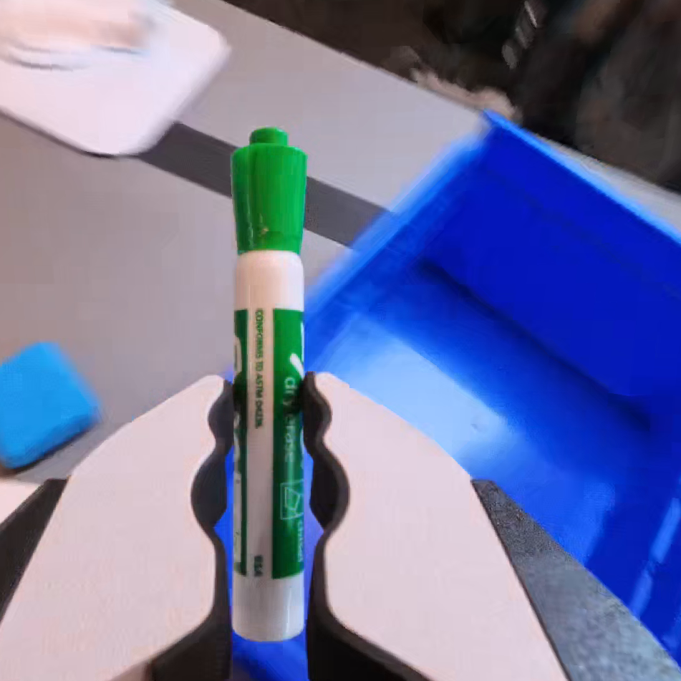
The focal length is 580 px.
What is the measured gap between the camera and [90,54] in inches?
16.89

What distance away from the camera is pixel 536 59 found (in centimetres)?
178.4

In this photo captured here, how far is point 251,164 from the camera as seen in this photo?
132 mm

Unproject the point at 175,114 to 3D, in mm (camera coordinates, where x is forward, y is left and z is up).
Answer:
(432, 124, 159)

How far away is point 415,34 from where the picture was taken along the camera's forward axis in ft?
6.06

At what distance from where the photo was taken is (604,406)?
395 mm

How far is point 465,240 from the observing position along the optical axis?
15.60 inches

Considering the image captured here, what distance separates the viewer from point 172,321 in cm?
34.2

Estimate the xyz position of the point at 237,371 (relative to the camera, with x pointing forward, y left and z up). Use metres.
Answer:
(0.133, 0.025, -0.008)

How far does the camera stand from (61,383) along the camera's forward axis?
28.0 centimetres

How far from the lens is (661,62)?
6.957ft

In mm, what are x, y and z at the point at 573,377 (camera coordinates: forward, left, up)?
(401, -149, -29)
